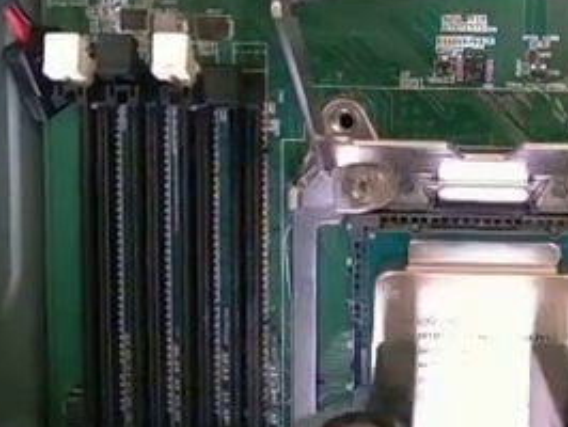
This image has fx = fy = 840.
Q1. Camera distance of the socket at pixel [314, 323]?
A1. 17.5 cm.

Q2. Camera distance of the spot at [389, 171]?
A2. 16.3 cm.

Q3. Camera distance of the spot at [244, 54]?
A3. 17.1 cm.

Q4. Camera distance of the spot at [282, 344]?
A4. 17.8 cm.

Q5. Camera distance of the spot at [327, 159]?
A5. 16.5 cm.

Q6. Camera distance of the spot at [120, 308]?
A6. 18.4 cm.

